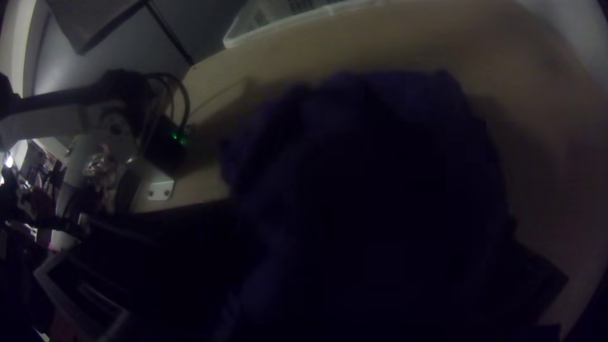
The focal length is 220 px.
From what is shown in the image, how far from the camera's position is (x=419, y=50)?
21.2cm

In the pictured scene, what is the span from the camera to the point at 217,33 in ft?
2.541

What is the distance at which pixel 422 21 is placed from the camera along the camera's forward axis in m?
0.244

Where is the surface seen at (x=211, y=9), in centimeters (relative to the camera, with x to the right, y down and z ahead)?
(-37.4, -54.2, 68.9)

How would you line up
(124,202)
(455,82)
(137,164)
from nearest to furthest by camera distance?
(455,82) < (137,164) < (124,202)

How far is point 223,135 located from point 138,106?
0.108 m

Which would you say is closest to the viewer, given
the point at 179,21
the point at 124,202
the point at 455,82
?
the point at 455,82

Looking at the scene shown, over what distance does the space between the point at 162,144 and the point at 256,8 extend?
564 mm

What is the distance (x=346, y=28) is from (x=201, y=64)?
0.994 feet

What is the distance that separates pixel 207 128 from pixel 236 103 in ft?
0.163

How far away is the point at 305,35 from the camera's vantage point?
308 millimetres

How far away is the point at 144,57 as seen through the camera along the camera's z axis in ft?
2.422

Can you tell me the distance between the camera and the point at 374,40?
0.811ft

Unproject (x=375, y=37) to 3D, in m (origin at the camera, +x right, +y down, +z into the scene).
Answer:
(0.094, -0.142, 0.251)

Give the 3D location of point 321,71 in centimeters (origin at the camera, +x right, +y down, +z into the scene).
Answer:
(1.9, -8.5, 24.3)

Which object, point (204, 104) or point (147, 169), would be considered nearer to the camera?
point (147, 169)

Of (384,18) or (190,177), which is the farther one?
(384,18)

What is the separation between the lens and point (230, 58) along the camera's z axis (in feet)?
1.166

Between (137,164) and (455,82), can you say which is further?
(137,164)

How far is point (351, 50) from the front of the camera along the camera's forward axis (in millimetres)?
248

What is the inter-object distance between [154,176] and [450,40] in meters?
0.409

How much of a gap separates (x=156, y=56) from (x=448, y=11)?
42.12 inches

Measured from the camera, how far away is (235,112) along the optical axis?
10.04 inches
